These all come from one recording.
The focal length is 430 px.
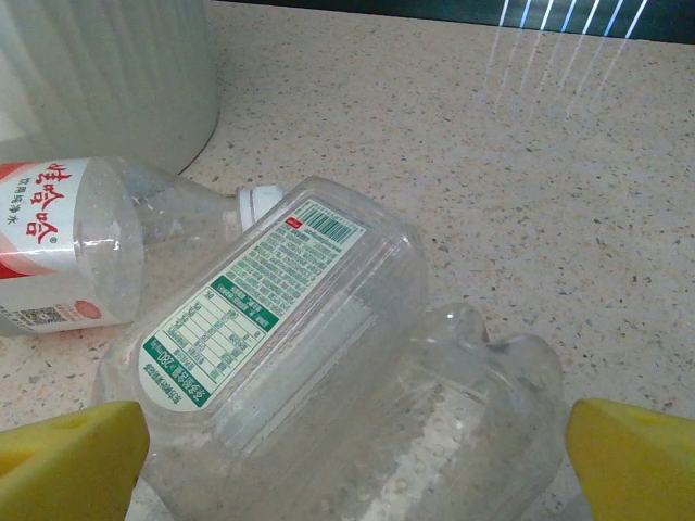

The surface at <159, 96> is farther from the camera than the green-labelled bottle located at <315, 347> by 3.8 in.
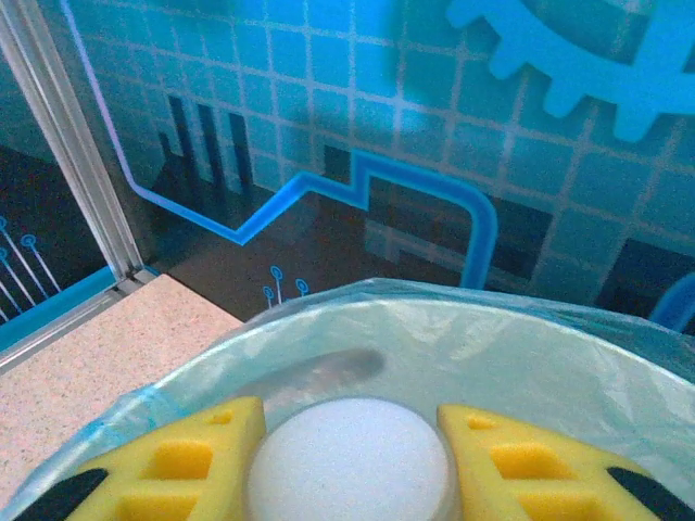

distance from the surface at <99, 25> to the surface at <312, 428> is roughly 19.8 in
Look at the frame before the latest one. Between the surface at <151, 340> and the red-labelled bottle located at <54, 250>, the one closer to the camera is the surface at <151, 340>.
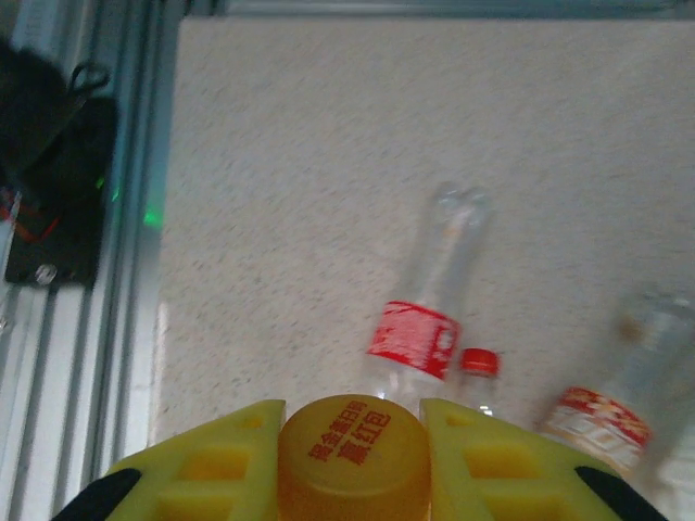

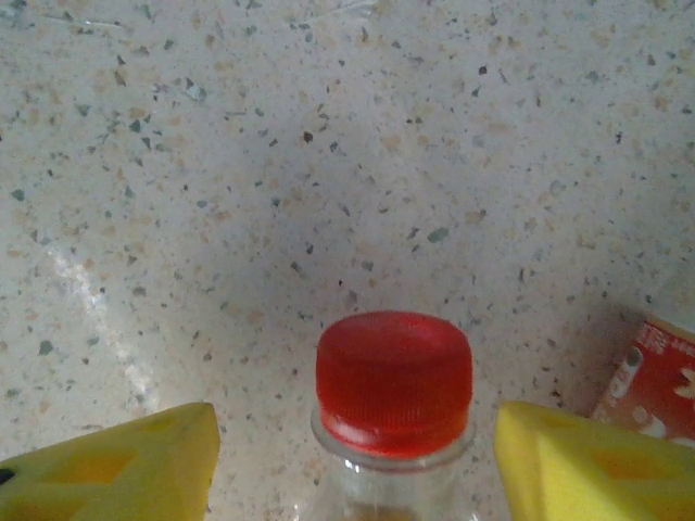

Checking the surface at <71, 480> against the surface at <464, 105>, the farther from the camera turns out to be the surface at <464, 105>.
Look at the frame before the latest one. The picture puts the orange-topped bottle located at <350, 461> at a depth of 3.0 in.
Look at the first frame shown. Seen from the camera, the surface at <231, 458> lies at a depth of 4.2 in.
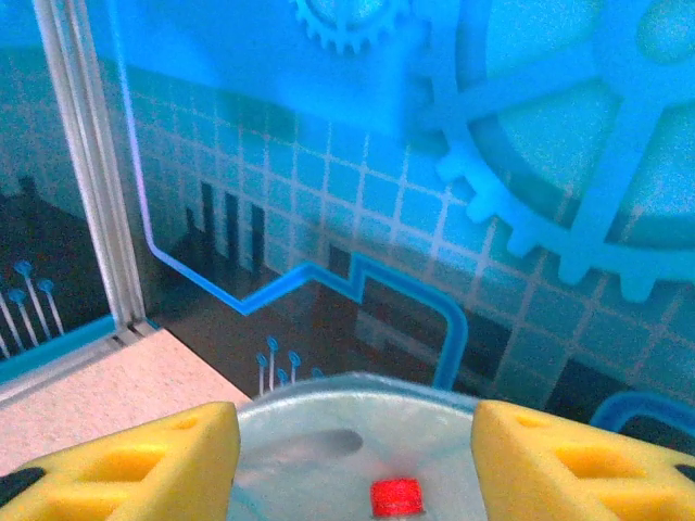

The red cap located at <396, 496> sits 9.6 in from the camera.
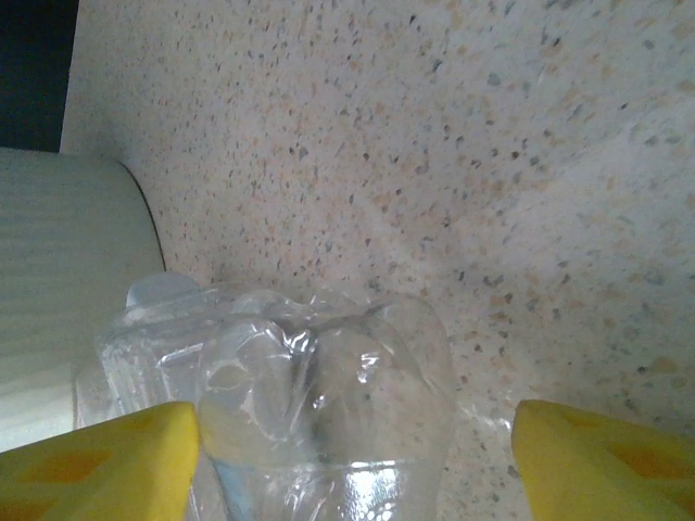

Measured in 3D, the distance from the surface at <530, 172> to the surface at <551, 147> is 0.3 in.
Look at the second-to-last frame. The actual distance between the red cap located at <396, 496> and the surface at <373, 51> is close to 11.5 in.
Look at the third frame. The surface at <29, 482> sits 12.2 in from the camera.
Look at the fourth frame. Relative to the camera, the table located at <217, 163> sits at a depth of 4.0 in.
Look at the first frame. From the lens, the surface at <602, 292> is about 8.0 in away.
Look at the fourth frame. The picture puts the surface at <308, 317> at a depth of 4.4 in.
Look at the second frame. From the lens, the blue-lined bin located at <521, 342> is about 7.0 in away.
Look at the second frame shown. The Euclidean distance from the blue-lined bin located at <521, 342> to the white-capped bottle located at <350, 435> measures 5.1 in.
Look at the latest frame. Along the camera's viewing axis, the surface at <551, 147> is 3.6 in out.
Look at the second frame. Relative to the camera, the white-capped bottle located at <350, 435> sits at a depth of 2.9 in.
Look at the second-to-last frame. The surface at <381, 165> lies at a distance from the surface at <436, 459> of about 8.3 in.
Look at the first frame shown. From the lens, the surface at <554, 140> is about 10.9 in away.
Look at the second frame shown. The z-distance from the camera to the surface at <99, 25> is 16.6 in.
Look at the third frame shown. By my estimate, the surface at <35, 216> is 14.4 in from the camera.
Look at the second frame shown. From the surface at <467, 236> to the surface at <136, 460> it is 10.4 in.
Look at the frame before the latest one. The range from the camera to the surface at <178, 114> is 18.5 in.
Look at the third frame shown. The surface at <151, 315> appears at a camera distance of 14.2 in.
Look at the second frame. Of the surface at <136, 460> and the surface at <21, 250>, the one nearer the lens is the surface at <136, 460>.
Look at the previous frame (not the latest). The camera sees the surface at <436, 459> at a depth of 9.4 in.
